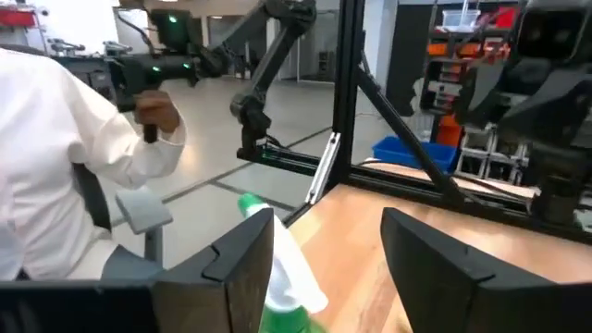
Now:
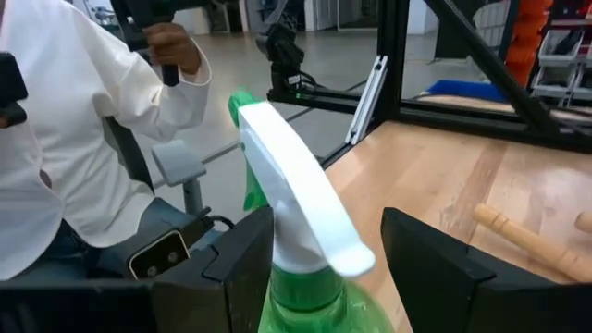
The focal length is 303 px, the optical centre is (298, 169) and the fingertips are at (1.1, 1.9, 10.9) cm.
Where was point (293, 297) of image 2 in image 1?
[277, 327]
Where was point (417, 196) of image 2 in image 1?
[362, 250]
